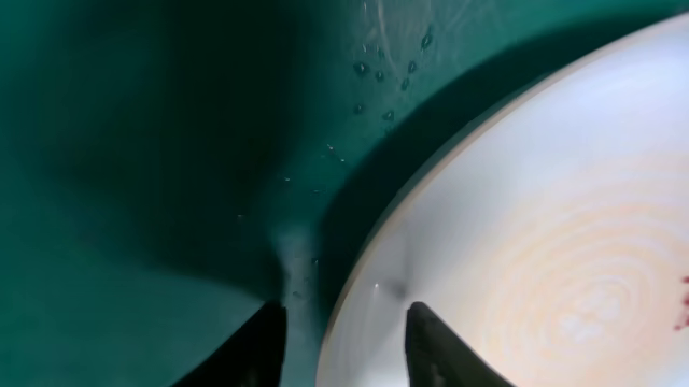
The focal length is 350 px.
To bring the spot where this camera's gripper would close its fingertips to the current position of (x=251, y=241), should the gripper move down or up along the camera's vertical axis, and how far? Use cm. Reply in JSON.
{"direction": "up", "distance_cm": 2.1}

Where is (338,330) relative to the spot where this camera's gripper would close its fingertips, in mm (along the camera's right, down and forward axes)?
(-1, 7, 8)

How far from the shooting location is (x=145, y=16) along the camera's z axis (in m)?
0.07

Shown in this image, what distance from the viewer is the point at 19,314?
9.1 centimetres

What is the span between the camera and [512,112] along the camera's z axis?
84 mm

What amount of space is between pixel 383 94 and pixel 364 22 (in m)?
0.02

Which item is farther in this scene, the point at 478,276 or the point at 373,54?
the point at 478,276

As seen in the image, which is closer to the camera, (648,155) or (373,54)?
(373,54)

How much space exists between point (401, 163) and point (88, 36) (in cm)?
7.2

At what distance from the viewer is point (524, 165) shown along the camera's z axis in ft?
0.30

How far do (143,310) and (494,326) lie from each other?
10.7cm

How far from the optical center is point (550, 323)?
0.12m

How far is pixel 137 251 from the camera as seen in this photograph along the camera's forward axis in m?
0.09

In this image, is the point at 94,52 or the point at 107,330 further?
the point at 107,330

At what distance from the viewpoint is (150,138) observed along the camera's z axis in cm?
7.8

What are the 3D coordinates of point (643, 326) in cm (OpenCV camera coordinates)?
(11.0, 4.9, 12.8)

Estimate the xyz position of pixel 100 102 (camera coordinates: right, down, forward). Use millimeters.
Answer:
(-52, -20, 74)

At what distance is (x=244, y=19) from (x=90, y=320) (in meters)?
0.09

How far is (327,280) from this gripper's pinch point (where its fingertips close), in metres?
0.01

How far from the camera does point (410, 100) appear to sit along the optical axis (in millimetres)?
82

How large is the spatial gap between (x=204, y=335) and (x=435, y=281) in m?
0.07

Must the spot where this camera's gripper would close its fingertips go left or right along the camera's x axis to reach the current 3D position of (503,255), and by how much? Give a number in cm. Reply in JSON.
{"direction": "right", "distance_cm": 4.8}

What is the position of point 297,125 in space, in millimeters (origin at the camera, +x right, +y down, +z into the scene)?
(-11, -16, 82)

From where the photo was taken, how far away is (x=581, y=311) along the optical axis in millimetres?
120

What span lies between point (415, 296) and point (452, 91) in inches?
2.30
